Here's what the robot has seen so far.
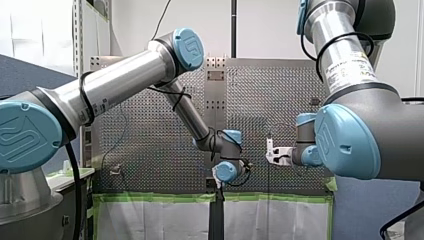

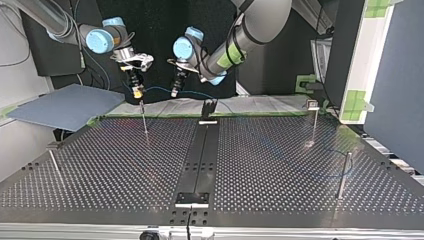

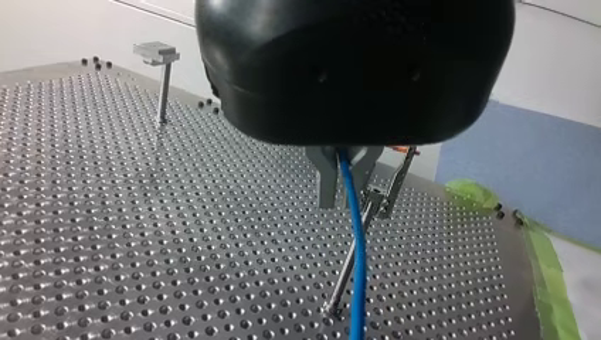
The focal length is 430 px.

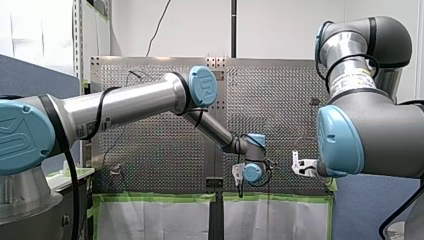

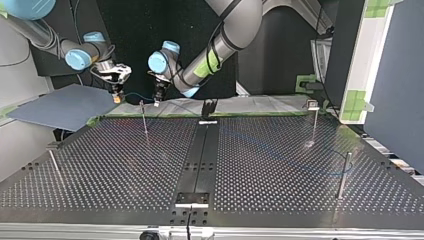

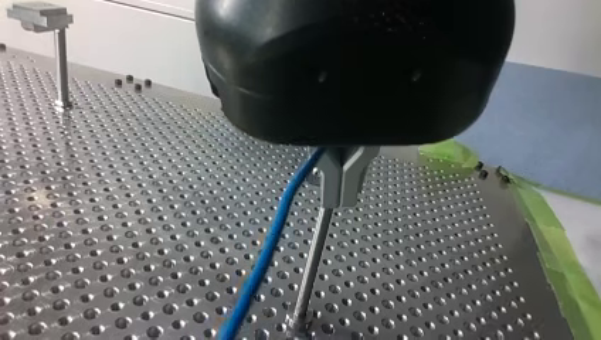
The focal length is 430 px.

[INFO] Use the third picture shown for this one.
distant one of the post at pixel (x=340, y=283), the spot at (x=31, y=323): the post at pixel (x=340, y=283)
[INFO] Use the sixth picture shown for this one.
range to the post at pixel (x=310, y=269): 261 millimetres
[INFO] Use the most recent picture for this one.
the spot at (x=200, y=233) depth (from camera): 347 millimetres
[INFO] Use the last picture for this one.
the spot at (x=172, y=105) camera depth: 587 millimetres
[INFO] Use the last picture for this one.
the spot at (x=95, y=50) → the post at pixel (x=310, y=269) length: 1117 millimetres
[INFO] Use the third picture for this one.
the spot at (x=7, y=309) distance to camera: 299 millimetres
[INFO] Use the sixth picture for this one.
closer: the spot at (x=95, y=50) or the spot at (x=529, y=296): the spot at (x=529, y=296)
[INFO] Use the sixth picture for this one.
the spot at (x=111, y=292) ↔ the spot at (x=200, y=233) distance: 85 millimetres
